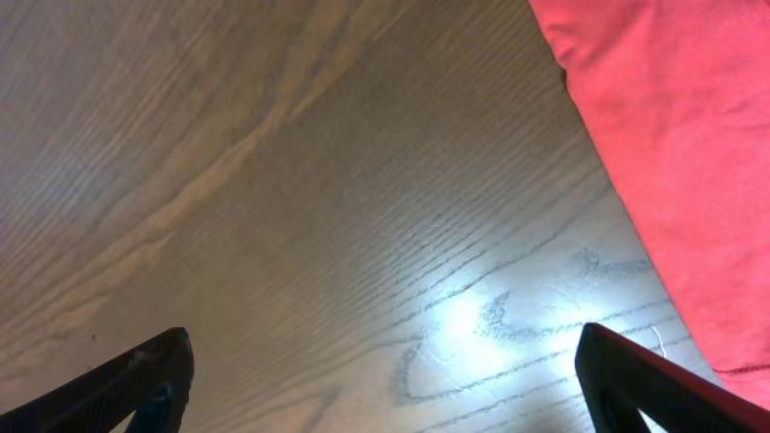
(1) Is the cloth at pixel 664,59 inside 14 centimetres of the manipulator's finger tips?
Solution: No.
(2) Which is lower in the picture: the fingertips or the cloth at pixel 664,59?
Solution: The fingertips.
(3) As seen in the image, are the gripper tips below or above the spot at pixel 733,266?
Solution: Below.
